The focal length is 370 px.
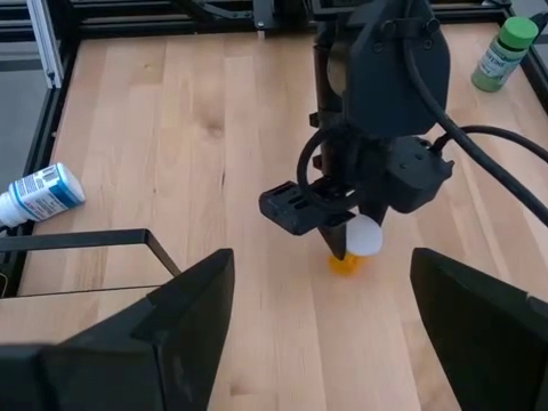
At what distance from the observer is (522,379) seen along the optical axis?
0.194ft

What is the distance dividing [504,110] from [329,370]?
0.46m

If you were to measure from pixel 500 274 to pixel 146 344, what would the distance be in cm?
46.5

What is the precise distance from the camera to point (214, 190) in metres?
0.48

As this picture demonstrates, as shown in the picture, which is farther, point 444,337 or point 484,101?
point 484,101

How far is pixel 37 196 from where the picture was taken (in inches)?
16.59

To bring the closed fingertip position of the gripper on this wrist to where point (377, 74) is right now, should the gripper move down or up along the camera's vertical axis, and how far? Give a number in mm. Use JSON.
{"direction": "up", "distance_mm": 93}

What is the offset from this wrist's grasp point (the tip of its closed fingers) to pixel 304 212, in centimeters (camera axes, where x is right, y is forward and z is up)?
(0.9, 17.8, 1.2)

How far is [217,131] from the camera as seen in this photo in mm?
520

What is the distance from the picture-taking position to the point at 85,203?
18.48 inches

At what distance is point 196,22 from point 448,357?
2.110 feet

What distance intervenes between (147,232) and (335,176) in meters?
0.15

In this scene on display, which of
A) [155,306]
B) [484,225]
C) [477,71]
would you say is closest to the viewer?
[155,306]

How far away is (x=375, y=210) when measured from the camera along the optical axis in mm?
350

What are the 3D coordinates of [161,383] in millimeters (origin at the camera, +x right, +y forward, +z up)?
(-19, 64, -31)

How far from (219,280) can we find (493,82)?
59.5 cm

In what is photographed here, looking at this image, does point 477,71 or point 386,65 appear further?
point 477,71

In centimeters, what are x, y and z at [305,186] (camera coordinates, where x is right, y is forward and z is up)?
(2.5, 28.6, 1.5)

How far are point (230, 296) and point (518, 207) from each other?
48.7cm

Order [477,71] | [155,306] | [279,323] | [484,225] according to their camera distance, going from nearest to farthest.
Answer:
[155,306] → [279,323] → [484,225] → [477,71]

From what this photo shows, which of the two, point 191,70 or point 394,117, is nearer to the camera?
point 394,117

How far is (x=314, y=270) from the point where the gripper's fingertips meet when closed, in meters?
0.32

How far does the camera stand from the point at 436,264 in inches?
3.47

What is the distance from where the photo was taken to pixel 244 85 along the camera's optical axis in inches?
22.11

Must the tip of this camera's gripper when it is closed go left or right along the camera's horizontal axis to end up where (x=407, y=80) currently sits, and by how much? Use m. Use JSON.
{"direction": "right", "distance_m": 0.063}

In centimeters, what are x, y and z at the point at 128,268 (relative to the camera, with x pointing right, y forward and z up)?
(-16.8, 42.9, -7.3)

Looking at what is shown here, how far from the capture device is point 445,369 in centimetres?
8.5
